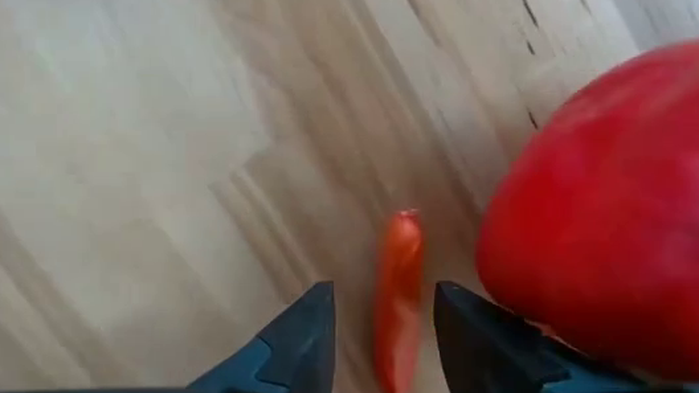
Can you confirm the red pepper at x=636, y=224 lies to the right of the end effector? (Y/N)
Y
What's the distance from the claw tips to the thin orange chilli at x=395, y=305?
about 6 mm
